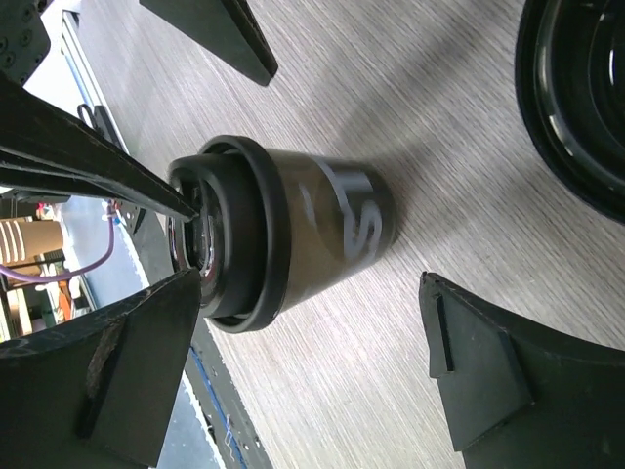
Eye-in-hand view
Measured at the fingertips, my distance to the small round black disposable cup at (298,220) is 1 inch.
